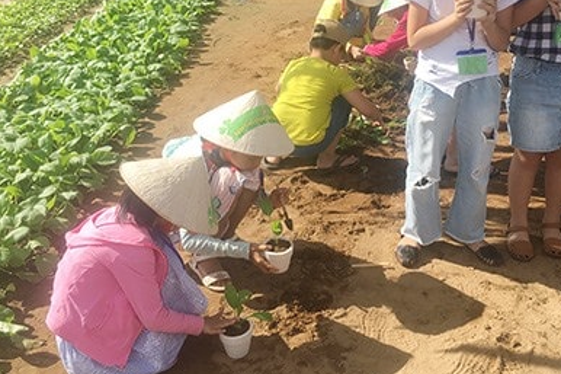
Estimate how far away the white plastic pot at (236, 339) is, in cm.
280.3
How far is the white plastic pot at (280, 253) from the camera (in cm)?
306.1
